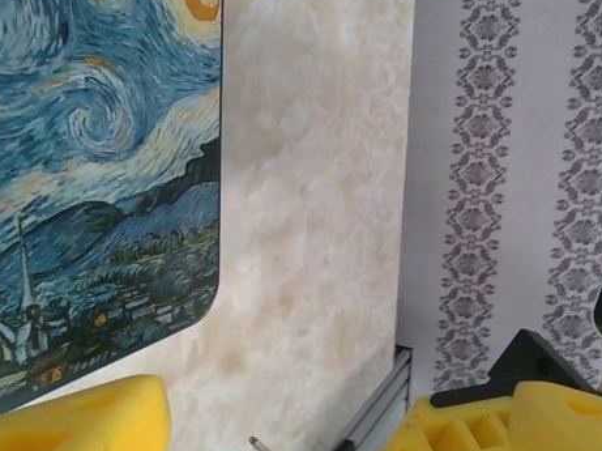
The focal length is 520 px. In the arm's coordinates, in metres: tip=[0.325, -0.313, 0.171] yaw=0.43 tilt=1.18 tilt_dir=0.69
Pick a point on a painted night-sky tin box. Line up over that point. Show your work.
Painted night-sky tin box: at (76, 12)
Where the gripper would land: (39, 328)
Gap right in the image: about 0.017 m
Gap up in the image: about 0.076 m
Image right, in the arm's axes = (cos(yaw), sin(yaw)) = (cos(0.43), sin(0.43)) = (0.909, 0.417)
Image up, in the arm's axes = (-sin(yaw), cos(yaw)) = (-0.417, 0.909)
Move = gap right * image right + gap up * image up = 0.017 * (0.909, 0.417) + 0.076 * (-0.417, 0.909) = (-0.016, 0.076) m
New position = tip + move = (0.325, -0.313) + (-0.016, 0.076) = (0.309, -0.237) m
Distance to move = sqrt((-0.016)^2 + 0.076^2) = 0.078 m
Lined up to begin with (within 0.02 m)? 0.078 >= 0.02, so no
